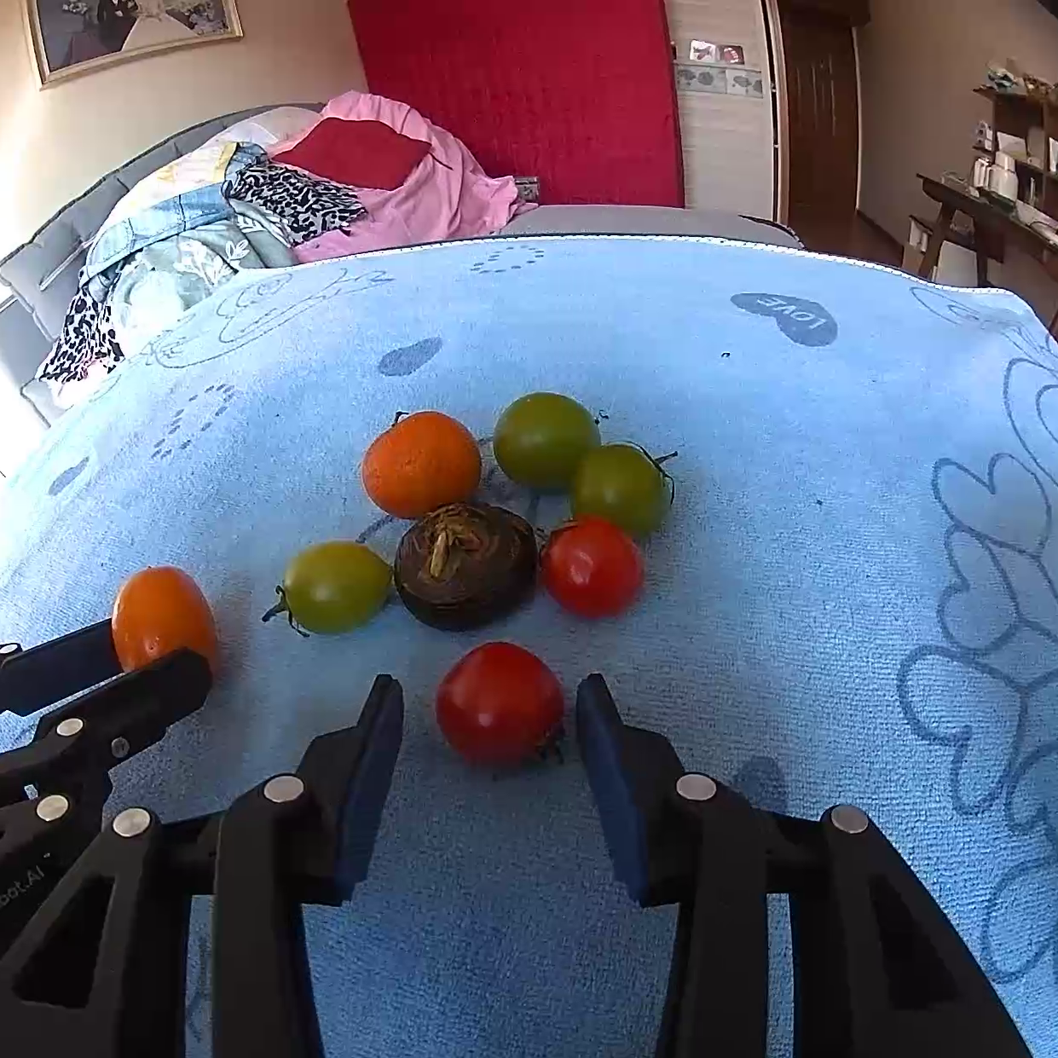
> How much is the width of the red tomato located at column 498, row 706, in centimeters? Roughly is fine.
approximately 3 centimeters
